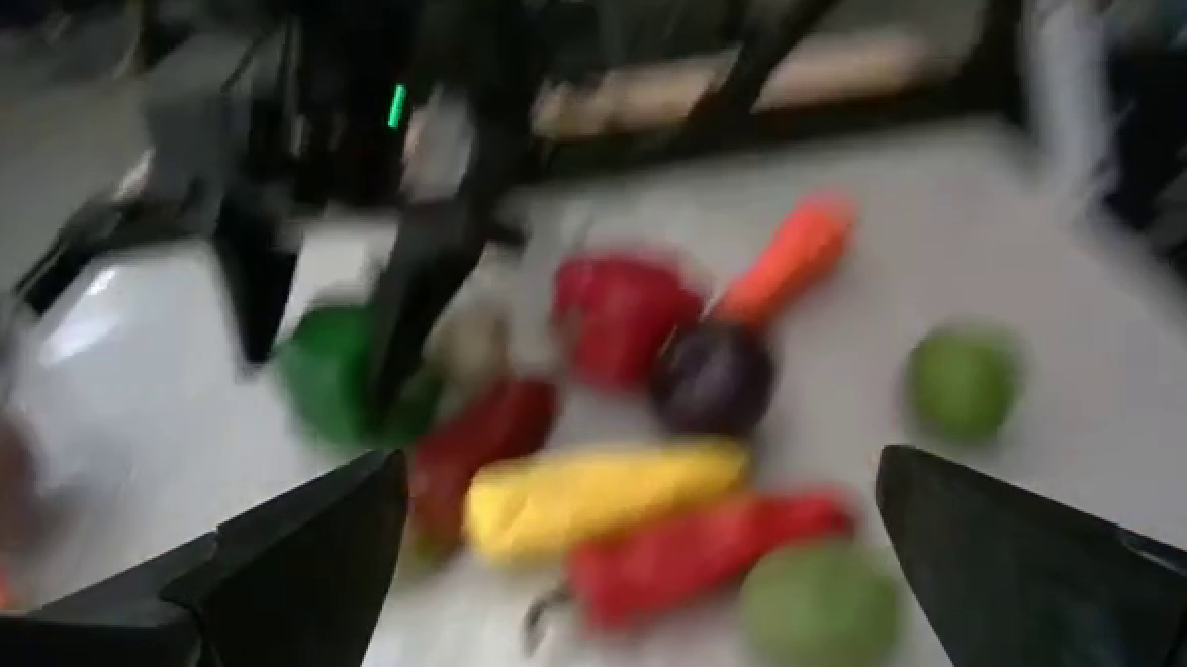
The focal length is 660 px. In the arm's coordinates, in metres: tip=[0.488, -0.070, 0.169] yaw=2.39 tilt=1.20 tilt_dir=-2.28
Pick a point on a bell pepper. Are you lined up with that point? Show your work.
Bell pepper: pixel (322, 356)
Spot straight below the gripper: below the picture
Gap right in the picture ≈ -0.141 m
Gap up in the picture ≈ 0.155 m
Picture right, in the arm's axes = (cos(yaw), sin(yaw)) = (cos(2.39), sin(2.39)) = (-0.731, 0.683)
Picture up, in the arm's axes = (-sin(yaw), cos(yaw)) = (-0.683, -0.731)
Move = gap right × picture right + gap up × picture up = -0.141 × (-0.731, 0.683) + 0.155 × (-0.683, -0.731) = (-0.003, -0.210) m
New position = tip + move = (0.488, -0.070) + (-0.003, -0.210) = (0.485, -0.280) m
Length of the move = √((-0.003)² + (-0.210)²) = 0.210 m
Lined up (within 0.02 m)? 0.210 ≥ 0.02, so no
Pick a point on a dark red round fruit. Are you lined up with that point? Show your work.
Dark red round fruit: pixel (712, 372)
Spot straight below the gripper: below the picture
Gap right in the picture ≈ 0.031 m
Gap up in the picture ≈ 0.133 m
Picture right, in the arm's axes = (cos(yaw), sin(yaw)) = (cos(2.39), sin(2.39)) = (-0.731, 0.683)
Picture up, in the arm's axes = (-sin(yaw), cos(yaw)) = (-0.683, -0.731)
Move = gap right × picture right + gap up × picture up = 0.031 × (-0.731, 0.683) + 0.133 × (-0.683, -0.731) = (-0.114, -0.076) m
New position = tip + move = (0.488, -0.070) + (-0.114, -0.076) = (0.374, -0.146) m
Length of the move = √((-0.114)² + (-0.076)²) = 0.137 m
Lined up (within 0.02 m)? 0.137 ≥ 0.02, so no
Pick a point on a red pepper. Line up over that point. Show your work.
Red pepper: pixel (642, 570)
Spot straight below the gripper: below the picture
Gap right in the picture ≈ -0.006 m
Gap up in the picture ≈ 0.062 m
Picture right, in the arm's axes = (cos(yaw), sin(yaw)) = (cos(2.39), sin(2.39)) = (-0.731, 0.683)
Picture up, in the arm's axes = (-sin(yaw), cos(yaw)) = (-0.683, -0.731)
Move = gap right × picture right + gap up × picture up = -0.006 × (-0.731, 0.683) + 0.062 × (-0.683, -0.731) = (-0.038, -0.049) m
New position = tip + move = (0.488, -0.070) + (-0.038, -0.049) = (0.450, -0.119) m
Length of the move = √((-0.038)² + (-0.049)²) = 0.062 m
Lined up to begin with (within 0.02 m)? 0.062 ≥ 0.02, so no
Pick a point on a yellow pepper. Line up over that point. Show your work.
Yellow pepper: pixel (551, 500)
Spot straight below the gripper: below the picture
Gap right in the picture ≈ -0.039 m
Gap up in the picture ≈ 0.092 m
Picture right, in the arm's axes = (cos(yaw), sin(yaw)) = (cos(2.39), sin(2.39)) = (-0.731, 0.683)
Picture up, in the arm's axes = (-sin(yaw), cos(yaw)) = (-0.683, -0.731)
Move = gap right × picture right + gap up × picture up = -0.039 × (-0.731, 0.683) + 0.092 × (-0.683, -0.731) = (-0.034, -0.094) m
New position = tip + move = (0.488, -0.070) + (-0.034, -0.094) = (0.454, -0.164) m
Length of the move = √((-0.034)² + (-0.094)²) = 0.100 m
Lined up to begin with (within 0.02 m)? 0.100 ≥ 0.02, so no
